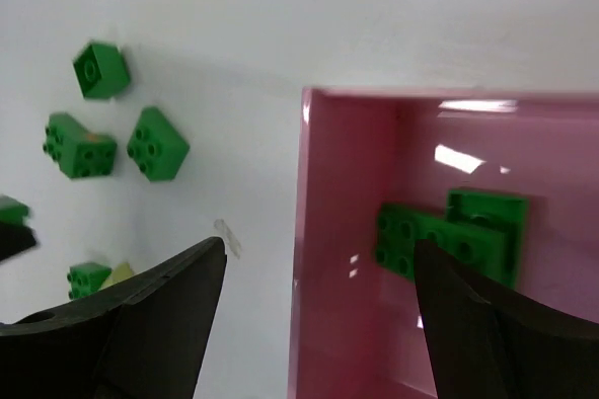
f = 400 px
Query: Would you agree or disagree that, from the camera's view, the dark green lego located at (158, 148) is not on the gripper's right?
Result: agree
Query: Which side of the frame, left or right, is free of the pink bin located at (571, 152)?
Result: left
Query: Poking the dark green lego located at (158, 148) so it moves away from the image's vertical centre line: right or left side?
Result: right
